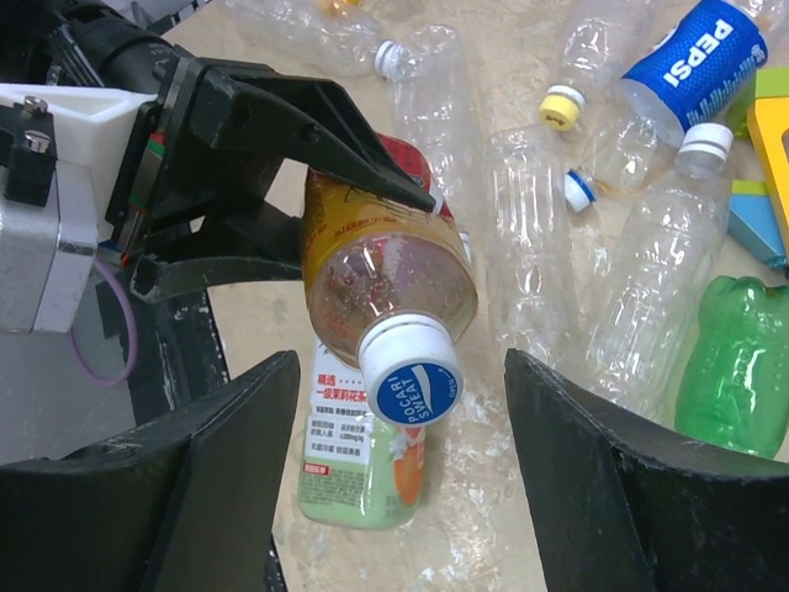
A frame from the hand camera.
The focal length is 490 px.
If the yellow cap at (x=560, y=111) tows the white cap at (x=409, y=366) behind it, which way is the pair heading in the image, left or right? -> right
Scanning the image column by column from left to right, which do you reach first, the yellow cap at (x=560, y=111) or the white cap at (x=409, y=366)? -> the white cap
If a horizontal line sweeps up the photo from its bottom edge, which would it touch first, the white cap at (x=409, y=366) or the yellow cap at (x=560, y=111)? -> the white cap
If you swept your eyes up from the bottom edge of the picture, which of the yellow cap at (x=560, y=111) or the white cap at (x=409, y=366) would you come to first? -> the white cap
